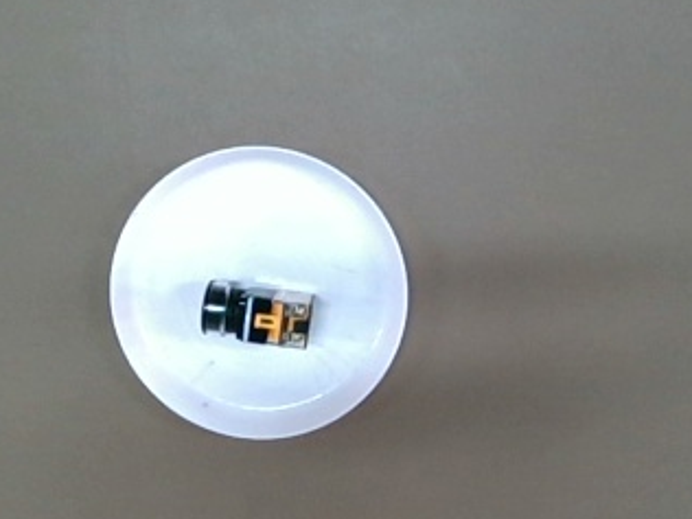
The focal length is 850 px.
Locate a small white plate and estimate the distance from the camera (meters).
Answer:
[176, 388], 0.545 meters

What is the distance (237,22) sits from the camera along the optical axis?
521 millimetres

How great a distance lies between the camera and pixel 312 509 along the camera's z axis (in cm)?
56.6

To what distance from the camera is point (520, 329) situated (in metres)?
0.547

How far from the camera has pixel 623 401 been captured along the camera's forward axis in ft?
1.812

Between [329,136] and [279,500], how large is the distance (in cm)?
24.4

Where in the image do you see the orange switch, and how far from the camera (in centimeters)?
(261, 314), 50.9 centimeters

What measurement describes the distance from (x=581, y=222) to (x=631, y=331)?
0.260 feet

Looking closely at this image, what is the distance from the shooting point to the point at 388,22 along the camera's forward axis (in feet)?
1.707

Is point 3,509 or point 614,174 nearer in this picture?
point 614,174

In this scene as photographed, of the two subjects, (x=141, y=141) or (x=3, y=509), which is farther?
(x=3, y=509)

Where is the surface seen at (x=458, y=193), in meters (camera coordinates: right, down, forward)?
(0.070, -0.041, 0.535)

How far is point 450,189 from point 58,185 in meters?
0.248

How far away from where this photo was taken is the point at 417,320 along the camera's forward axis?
0.547 metres

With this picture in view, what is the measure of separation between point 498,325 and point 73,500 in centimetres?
30.9

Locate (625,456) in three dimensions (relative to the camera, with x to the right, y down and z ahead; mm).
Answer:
(185, 131, 558)

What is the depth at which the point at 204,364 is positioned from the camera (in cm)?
54.7

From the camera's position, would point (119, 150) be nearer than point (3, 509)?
Yes

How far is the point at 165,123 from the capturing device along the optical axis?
53.1 cm
